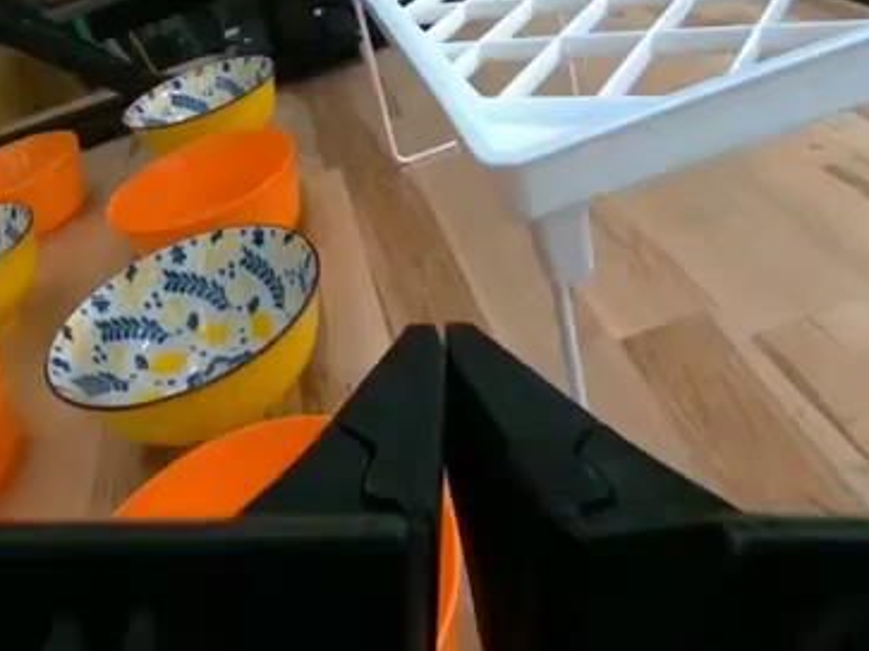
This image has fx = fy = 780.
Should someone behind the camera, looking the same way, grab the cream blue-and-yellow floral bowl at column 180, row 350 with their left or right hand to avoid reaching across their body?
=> left
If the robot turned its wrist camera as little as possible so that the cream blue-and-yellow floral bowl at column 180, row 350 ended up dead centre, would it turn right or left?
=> left
